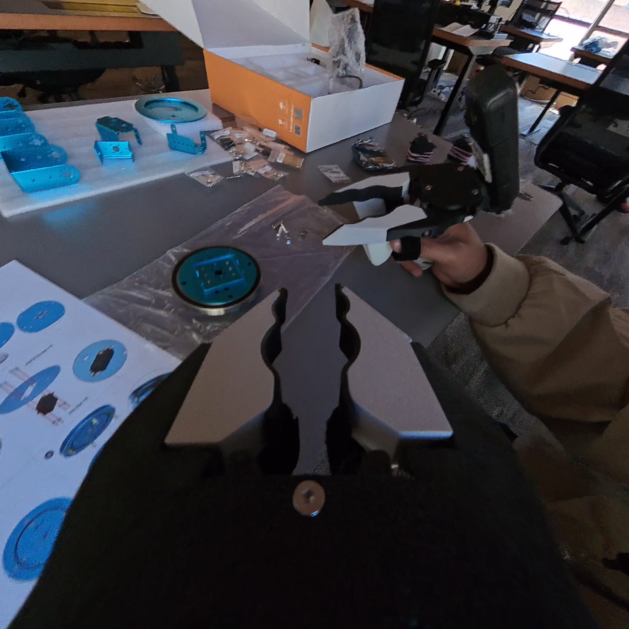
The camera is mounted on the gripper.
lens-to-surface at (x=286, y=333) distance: 275 mm
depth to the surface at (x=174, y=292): 284 mm
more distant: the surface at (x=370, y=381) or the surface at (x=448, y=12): the surface at (x=448, y=12)
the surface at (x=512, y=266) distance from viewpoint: 291 mm
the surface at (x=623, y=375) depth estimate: 252 mm
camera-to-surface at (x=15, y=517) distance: 168 mm
